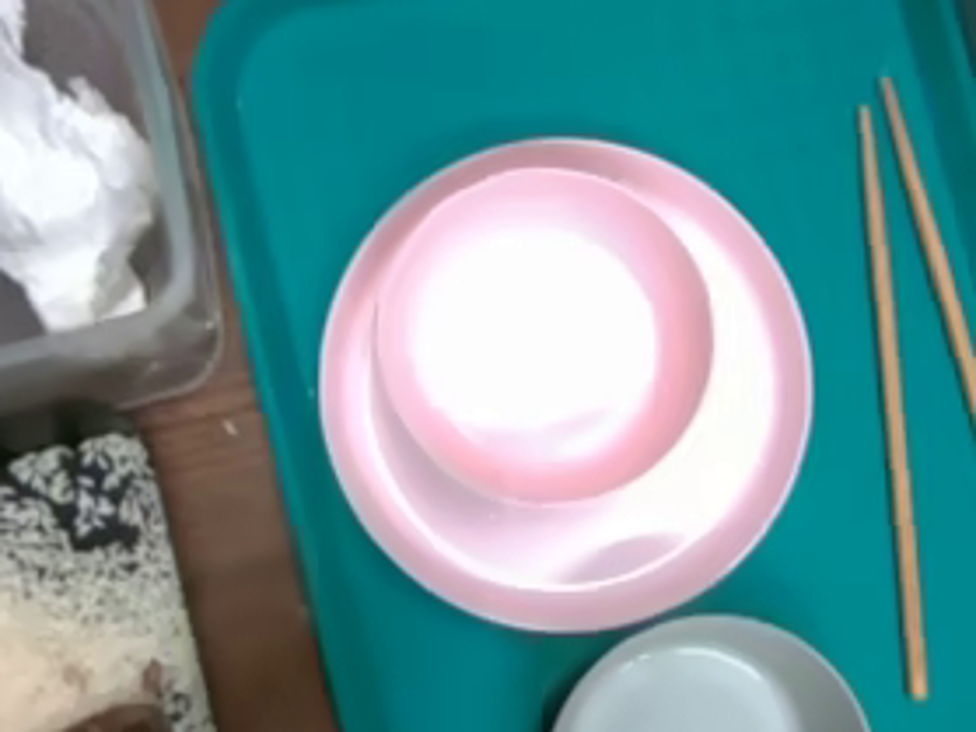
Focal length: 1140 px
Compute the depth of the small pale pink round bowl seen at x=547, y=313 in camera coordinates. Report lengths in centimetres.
44.0
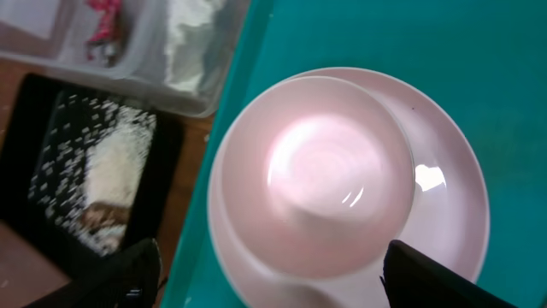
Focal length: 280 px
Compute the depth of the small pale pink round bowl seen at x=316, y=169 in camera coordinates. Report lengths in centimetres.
20.8
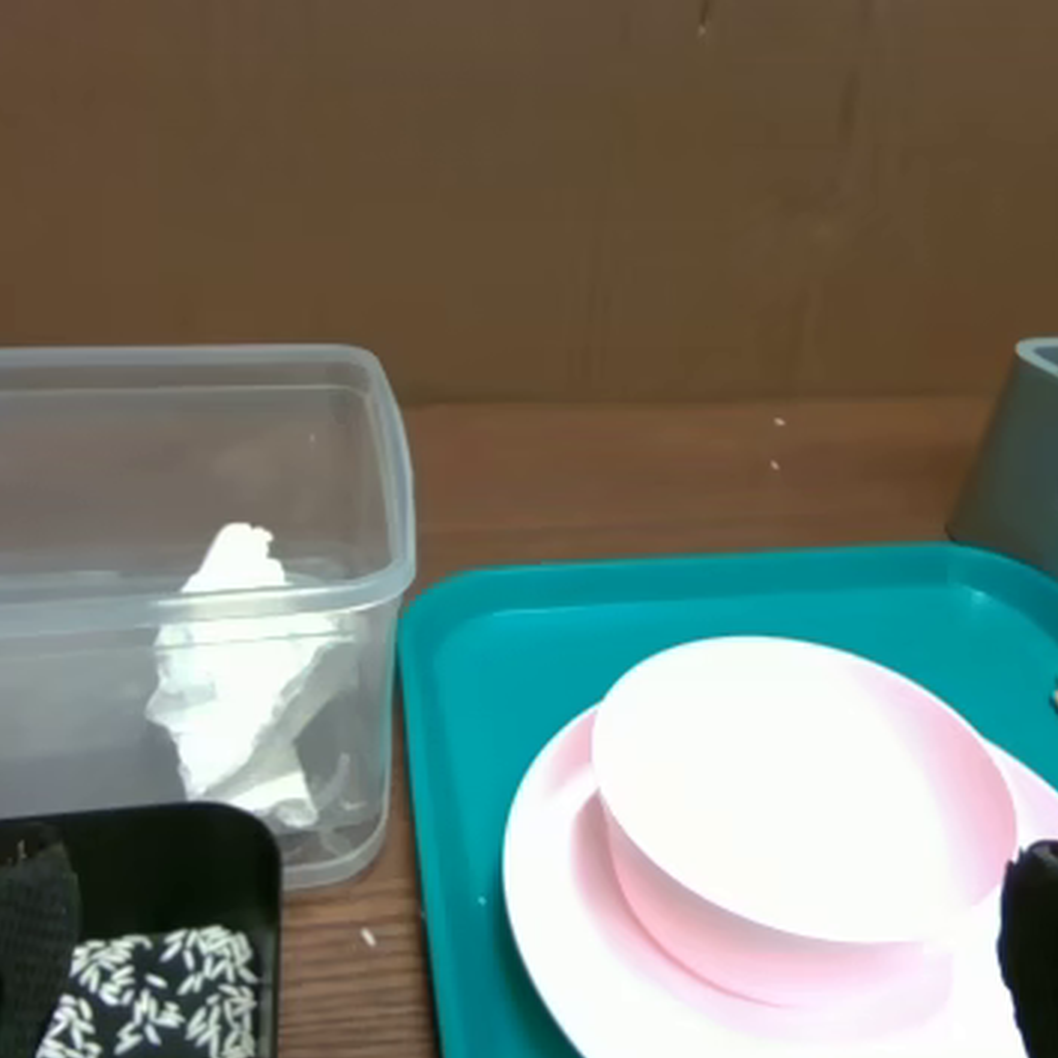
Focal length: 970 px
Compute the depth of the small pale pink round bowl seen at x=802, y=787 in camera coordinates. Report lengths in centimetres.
32.2
